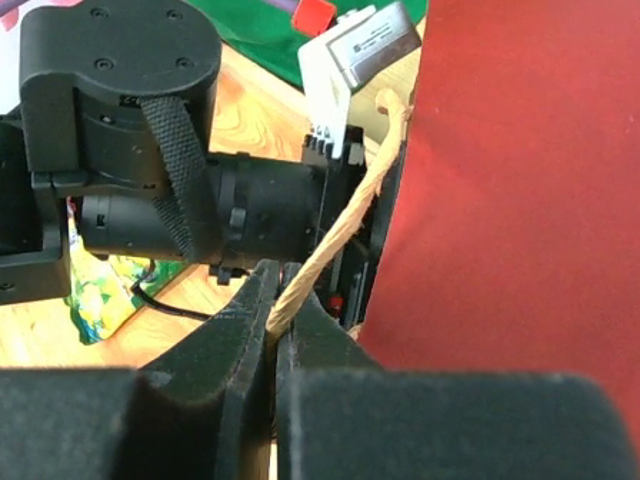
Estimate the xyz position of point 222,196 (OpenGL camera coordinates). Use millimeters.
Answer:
(-44, 20, -247)

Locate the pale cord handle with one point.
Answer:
(350, 222)

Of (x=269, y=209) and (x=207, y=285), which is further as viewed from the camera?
(x=207, y=285)

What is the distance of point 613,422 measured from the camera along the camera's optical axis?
0.109 ft

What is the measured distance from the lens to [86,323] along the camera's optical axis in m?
0.506

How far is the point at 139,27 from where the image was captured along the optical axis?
0.193m

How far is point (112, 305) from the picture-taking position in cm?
49.9

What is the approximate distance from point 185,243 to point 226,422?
201mm

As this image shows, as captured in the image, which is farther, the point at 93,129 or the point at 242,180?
the point at 242,180

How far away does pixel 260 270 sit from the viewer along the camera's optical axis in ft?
0.440

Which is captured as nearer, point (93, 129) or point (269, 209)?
point (93, 129)

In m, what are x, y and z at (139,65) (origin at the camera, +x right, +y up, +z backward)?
(-0.062, 0.060, -0.184)

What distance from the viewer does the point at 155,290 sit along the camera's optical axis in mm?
502

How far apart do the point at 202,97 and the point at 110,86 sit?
31 millimetres

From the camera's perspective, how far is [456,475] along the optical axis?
0.101ft

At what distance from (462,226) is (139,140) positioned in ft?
0.376

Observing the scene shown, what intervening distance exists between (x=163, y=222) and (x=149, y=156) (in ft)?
0.144

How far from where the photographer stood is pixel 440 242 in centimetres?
17.0
